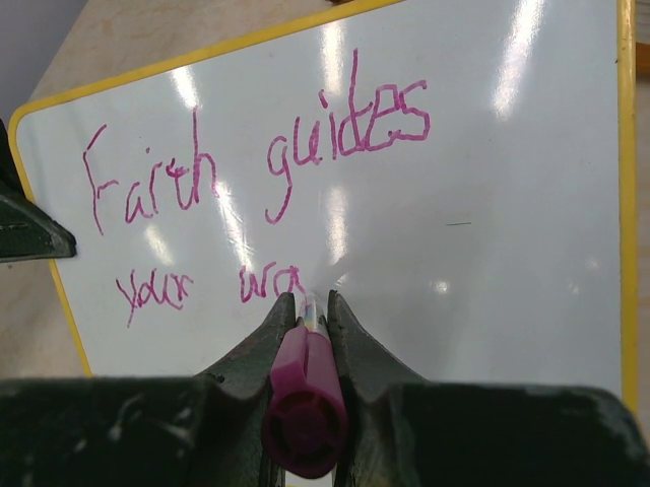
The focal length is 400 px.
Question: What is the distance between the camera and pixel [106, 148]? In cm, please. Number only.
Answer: 24.2

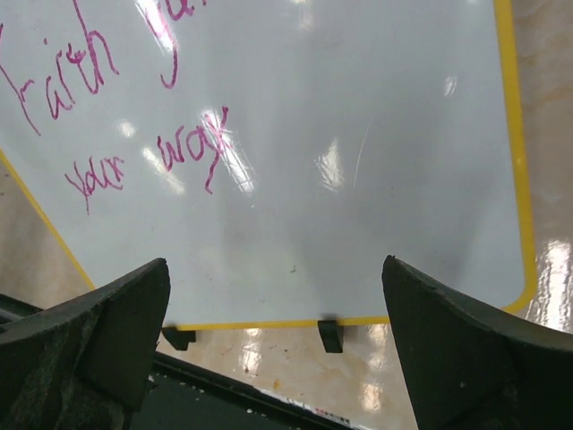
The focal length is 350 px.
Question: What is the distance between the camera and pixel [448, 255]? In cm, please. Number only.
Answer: 20.5

